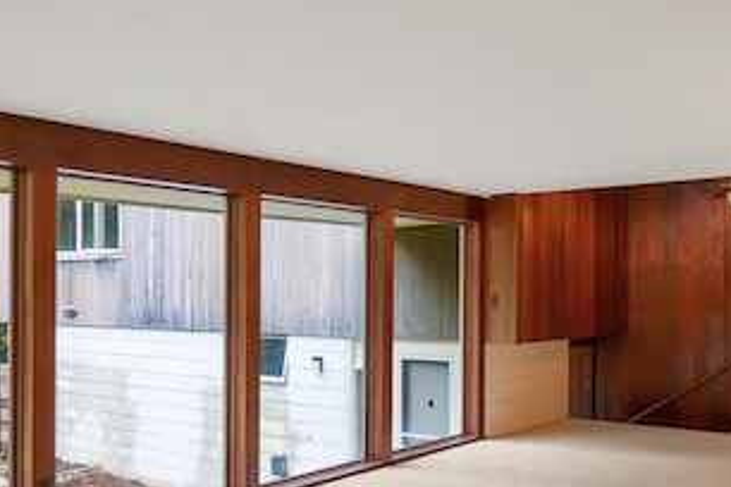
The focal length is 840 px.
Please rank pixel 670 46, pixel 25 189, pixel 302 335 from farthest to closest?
1. pixel 302 335
2. pixel 25 189
3. pixel 670 46

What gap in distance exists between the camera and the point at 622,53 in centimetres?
316

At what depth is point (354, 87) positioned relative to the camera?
12.4ft

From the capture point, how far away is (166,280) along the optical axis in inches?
227

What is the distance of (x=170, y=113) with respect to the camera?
4.39m

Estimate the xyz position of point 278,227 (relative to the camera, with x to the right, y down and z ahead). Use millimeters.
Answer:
(-646, -113, 6467)

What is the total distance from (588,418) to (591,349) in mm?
801

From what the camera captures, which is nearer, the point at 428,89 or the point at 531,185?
the point at 428,89

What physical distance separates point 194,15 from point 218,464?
351cm

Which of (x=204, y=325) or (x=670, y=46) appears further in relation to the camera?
(x=204, y=325)

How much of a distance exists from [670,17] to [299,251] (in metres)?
4.33

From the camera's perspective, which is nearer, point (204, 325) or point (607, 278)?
point (204, 325)

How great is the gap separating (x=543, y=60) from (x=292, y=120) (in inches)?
64.1

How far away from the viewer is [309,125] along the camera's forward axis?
463 centimetres

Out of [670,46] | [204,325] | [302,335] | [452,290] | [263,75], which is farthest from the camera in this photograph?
[452,290]

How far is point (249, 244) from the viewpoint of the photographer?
5.58 metres

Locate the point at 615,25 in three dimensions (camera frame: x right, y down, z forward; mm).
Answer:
(852, -742, 2821)

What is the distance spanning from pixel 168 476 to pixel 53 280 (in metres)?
1.59

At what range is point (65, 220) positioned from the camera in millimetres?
4917

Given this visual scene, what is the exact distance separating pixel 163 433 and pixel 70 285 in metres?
1.24

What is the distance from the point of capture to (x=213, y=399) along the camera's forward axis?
5.60 meters

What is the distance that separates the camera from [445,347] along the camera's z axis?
315 inches

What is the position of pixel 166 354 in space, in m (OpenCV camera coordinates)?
(-1.32, 0.75, 5.74)
